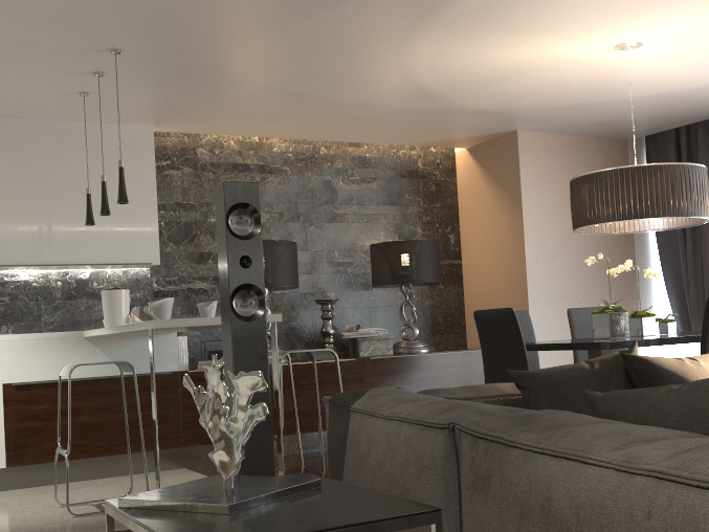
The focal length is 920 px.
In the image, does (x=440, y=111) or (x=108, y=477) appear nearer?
(x=108, y=477)

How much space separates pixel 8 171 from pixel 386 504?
5516mm

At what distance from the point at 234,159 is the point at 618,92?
3074 mm

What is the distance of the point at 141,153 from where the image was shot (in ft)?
22.7

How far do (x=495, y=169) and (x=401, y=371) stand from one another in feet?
6.57

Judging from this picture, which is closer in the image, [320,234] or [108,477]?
[108,477]

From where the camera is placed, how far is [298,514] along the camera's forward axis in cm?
161

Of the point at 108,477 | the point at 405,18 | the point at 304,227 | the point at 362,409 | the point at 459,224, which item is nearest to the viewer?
the point at 362,409

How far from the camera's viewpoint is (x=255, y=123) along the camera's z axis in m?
7.02

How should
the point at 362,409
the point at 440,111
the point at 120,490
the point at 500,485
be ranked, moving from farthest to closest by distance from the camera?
the point at 440,111
the point at 120,490
the point at 362,409
the point at 500,485

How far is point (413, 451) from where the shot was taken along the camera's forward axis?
2088 millimetres

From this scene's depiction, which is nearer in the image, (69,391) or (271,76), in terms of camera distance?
(69,391)

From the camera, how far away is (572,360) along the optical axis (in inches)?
307

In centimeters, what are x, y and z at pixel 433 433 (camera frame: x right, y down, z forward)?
(17, 37, 200)

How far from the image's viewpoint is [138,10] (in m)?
4.59

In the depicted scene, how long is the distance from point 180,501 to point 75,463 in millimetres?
4794

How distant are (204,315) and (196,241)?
7.45ft

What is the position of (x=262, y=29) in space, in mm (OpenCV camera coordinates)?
(-480, -1242, 4932)

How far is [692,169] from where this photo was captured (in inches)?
201

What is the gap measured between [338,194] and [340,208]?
0.13 meters

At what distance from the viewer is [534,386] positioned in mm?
2747

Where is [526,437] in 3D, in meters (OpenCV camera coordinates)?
(0.31, 0.31, 1.63)

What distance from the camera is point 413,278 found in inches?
297
